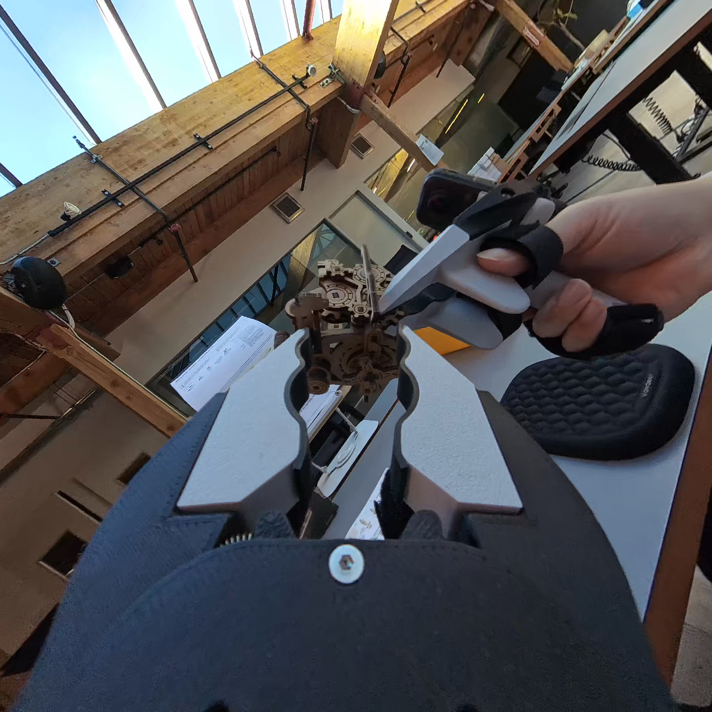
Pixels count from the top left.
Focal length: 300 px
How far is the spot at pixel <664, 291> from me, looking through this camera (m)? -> 0.16 meters.
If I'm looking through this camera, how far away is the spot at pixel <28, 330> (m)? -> 2.43 meters.
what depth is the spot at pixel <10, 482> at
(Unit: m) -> 3.69 meters.
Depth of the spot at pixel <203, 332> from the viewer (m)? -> 4.16 meters.
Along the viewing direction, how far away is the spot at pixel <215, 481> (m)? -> 0.07 meters.
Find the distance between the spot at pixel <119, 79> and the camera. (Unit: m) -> 3.06 meters.
